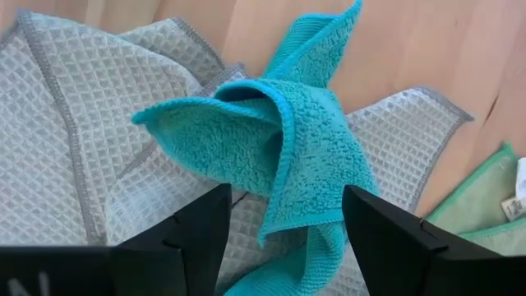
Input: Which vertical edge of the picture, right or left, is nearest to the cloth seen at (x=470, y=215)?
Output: right
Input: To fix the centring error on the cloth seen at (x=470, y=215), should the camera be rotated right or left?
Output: right
